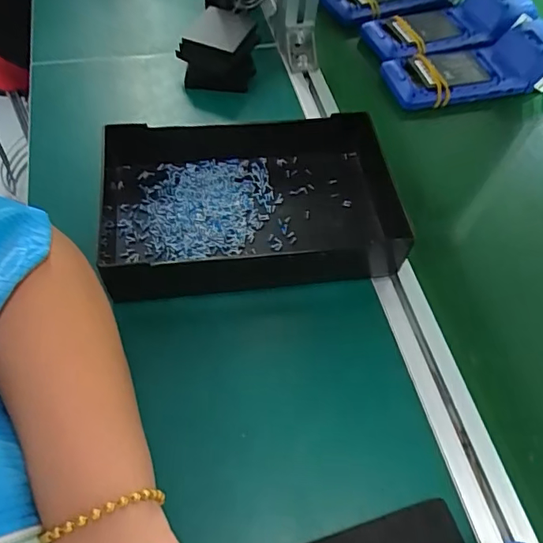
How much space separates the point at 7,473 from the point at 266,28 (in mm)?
600

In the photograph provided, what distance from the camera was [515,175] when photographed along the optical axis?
960 millimetres

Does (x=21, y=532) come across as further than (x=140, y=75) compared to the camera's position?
No

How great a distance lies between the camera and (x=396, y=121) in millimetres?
610

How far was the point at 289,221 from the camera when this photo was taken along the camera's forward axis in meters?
0.473

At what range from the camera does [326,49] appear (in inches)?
28.14

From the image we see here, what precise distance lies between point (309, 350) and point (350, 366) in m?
0.035

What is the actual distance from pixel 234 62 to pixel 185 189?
0.172 metres

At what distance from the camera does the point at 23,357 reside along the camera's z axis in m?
0.300

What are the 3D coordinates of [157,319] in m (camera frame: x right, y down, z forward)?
(-0.093, 0.039, 0.413)

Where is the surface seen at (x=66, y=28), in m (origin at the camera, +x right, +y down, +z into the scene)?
(-0.311, -0.369, 0.765)

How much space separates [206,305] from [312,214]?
135 mm

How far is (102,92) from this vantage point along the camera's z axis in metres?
0.570

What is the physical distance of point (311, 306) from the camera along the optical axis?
436 millimetres

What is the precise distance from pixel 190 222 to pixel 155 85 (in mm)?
233

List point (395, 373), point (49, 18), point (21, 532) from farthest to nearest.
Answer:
1. point (49, 18)
2. point (395, 373)
3. point (21, 532)

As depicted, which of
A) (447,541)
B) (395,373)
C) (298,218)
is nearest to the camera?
(447,541)

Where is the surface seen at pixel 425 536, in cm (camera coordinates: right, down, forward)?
(10.2, 17.6, 33.5)

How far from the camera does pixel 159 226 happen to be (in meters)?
0.457

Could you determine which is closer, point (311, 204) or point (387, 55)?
point (311, 204)

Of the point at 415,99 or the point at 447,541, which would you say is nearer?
the point at 447,541

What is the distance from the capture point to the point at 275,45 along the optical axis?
62.6 cm

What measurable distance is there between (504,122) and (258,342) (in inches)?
19.36
